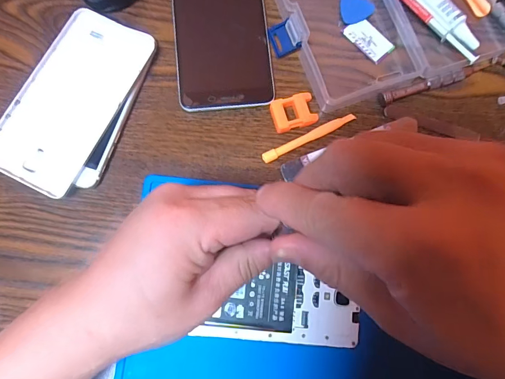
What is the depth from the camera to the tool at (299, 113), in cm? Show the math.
Edges: (274, 127), (318, 115)
Physical size parallel to the image plane ≈ 3.6 cm
Size in pixels = √((318 - 274)² + (127 - 115)²) = 46 px
Focal length ≈ 360 px
Distance from the camera = focal length · physical size / size in pixels = 360 · 3.6 / 46 = 28.2 cm
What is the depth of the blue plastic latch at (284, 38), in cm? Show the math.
Edges: (275, 24), (290, 53)
Physical size parallel to the image plane ≈ 2.8 cm
Size in pixels = √((290 - 275)² + (53 - 24)²) = 33 px
Distance from the camera = focal length · physical size / size in pixels = 360 · 2.8 / 33 = 30.5 cm
